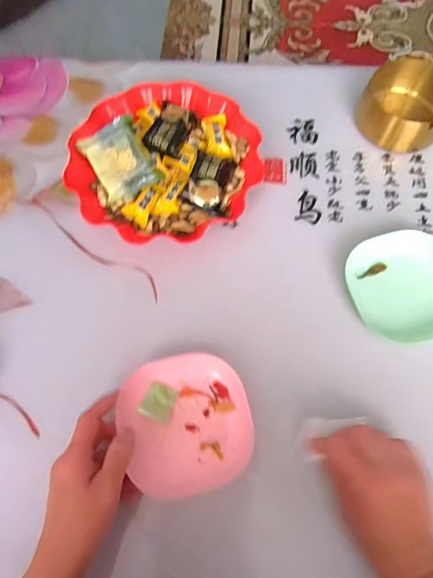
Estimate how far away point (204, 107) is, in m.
0.477
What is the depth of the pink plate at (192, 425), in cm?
39.3
